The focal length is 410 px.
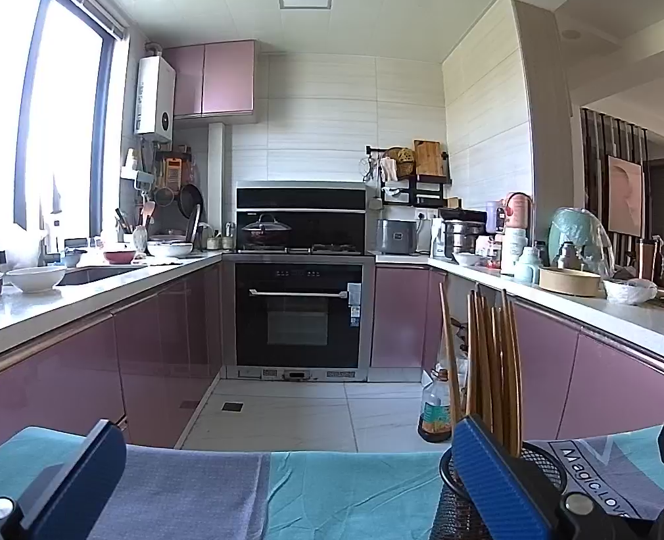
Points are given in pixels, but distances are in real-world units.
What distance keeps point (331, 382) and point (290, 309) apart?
0.531m

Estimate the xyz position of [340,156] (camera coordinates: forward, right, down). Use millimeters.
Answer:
(2917, 76, -833)

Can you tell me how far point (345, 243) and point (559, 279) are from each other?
70.08 inches

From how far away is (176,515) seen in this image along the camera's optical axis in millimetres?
277

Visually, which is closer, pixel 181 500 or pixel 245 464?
pixel 181 500

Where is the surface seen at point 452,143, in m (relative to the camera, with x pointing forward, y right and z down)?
(2.871, 0.919, -0.961)

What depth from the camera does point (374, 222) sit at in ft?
9.451

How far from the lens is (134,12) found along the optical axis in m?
1.878

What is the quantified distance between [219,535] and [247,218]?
2599 millimetres

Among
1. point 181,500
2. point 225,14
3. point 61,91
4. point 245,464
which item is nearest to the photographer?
point 181,500

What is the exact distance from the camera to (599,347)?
853 millimetres

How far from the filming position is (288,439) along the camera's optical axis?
1.740m

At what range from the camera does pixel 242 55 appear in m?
2.517

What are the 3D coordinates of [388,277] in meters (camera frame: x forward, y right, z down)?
(2.430, 0.338, 0.040)

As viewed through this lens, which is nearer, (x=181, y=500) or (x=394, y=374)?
(x=181, y=500)

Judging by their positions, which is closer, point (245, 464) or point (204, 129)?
point (245, 464)

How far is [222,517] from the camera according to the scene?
0.933 feet

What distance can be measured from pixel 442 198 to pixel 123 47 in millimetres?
2442

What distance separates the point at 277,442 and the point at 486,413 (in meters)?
1.646

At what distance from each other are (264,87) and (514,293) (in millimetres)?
2362

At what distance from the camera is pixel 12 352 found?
20.82 inches

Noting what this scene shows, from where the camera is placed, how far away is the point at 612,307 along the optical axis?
908mm

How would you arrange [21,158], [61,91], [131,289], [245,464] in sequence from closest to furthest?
[245,464]
[131,289]
[21,158]
[61,91]
